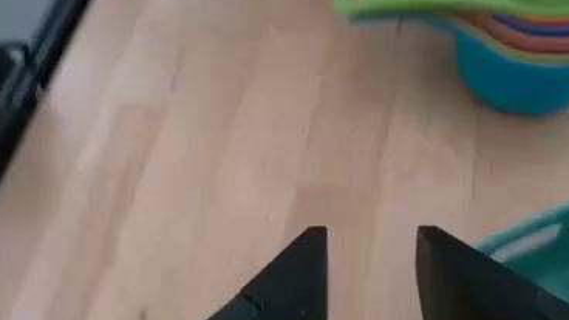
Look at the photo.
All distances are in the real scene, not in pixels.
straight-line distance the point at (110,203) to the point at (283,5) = 169mm
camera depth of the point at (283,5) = 341mm
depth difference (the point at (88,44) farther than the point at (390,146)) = 87mm
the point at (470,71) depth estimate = 257mm
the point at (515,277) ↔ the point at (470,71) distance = 202mm
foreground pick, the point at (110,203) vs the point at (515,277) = the point at (515,277)
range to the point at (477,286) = 73mm
